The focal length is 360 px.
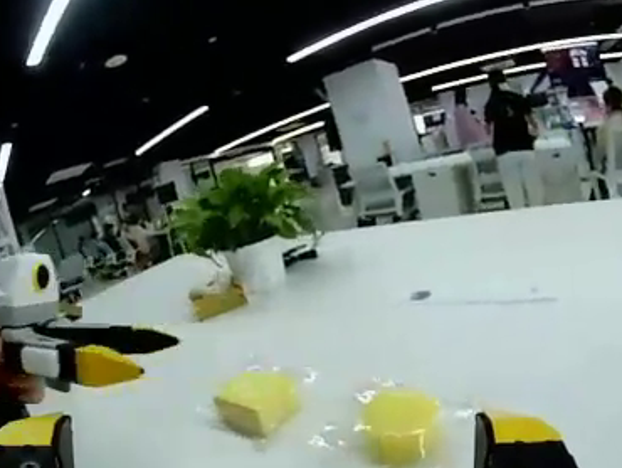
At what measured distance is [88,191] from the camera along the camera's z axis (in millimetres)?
4874

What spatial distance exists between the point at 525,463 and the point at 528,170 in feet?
9.748

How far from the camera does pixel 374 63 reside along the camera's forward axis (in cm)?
520.7

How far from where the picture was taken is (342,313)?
0.645 m

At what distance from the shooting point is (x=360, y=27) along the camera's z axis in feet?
12.577

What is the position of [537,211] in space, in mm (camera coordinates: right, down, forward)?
(672, -80, 898)

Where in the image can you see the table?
(607,337)

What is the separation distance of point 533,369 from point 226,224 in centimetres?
72.3

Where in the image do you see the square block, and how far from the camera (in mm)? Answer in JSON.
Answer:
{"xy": [258, 401], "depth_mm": 367}

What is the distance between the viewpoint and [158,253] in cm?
520.2

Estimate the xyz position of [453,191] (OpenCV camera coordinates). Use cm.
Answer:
(130.5, -40.7, 306.5)

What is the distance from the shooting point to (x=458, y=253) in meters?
0.774

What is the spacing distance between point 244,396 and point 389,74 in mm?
5837

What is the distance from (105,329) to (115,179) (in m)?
5.678

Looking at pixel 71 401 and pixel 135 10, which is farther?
pixel 135 10

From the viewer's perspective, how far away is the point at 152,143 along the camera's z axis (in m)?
5.115

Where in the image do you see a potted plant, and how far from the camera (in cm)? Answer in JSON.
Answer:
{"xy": [237, 219], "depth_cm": 79.5}

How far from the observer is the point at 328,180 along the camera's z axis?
5310mm

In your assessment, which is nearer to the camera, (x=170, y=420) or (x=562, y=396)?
(x=562, y=396)

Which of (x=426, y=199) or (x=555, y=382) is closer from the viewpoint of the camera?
(x=555, y=382)
